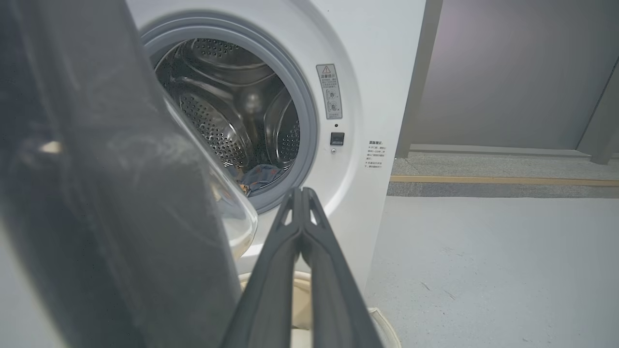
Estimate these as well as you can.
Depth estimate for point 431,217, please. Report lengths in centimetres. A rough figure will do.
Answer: 106
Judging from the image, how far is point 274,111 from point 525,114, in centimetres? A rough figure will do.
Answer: 146
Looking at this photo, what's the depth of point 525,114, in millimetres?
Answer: 1299
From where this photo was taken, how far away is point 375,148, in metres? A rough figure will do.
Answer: 0.39
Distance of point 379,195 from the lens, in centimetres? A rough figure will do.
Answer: 42
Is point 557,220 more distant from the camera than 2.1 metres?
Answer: No
